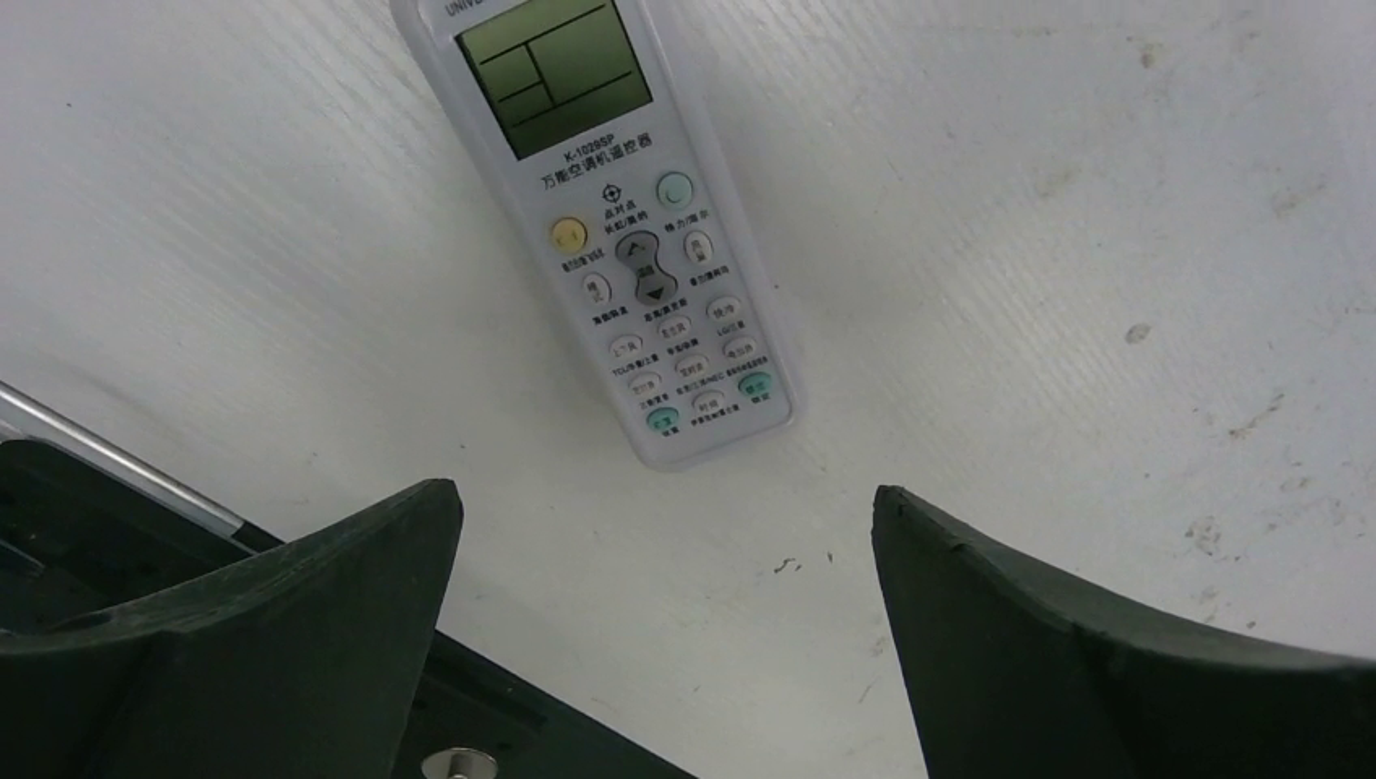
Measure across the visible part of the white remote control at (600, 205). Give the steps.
True size ≈ 4.6 cm
Opposite edges: (530, 245), (717, 141)
Apparent size = √((717 − 530)² + (245 − 141)²) = 214 px
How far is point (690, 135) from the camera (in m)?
0.14
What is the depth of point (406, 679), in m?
0.12
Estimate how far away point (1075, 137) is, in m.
0.17
